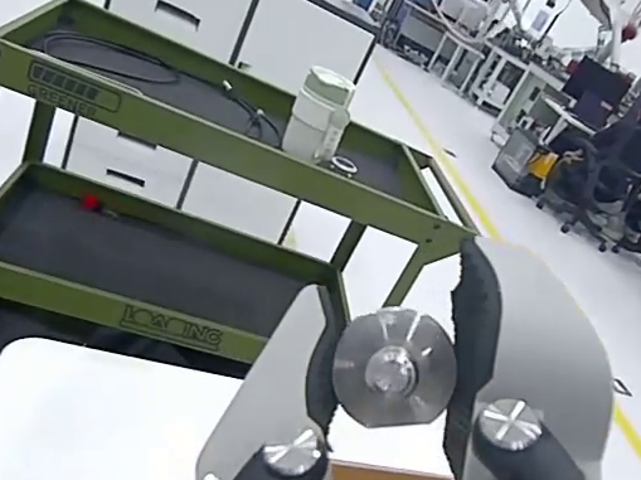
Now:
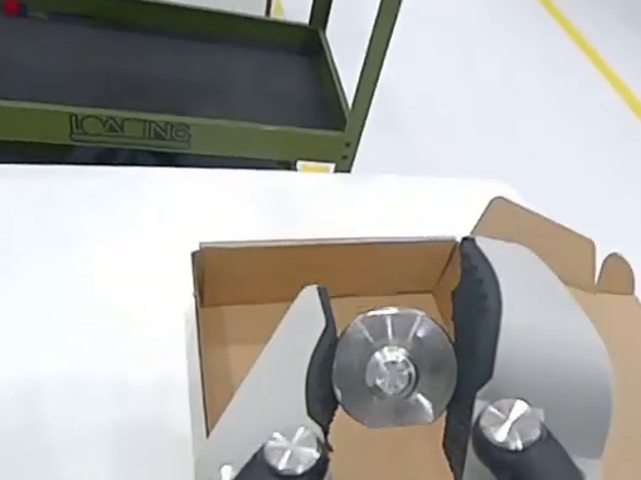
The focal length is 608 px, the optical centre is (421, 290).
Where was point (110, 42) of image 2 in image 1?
[165, 248]
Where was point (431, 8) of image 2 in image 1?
hidden
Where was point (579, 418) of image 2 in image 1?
moved
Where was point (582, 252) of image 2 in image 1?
out of view
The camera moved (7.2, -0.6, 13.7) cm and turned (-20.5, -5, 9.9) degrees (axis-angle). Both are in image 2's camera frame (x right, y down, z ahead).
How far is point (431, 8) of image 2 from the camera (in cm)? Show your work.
Same point in image 1: hidden, so can't triangulate
Depth ≈ 237.0 cm
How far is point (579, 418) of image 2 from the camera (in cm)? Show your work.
Same point in image 1: it moved, so can't triangulate
Depth ≈ 9.8 cm
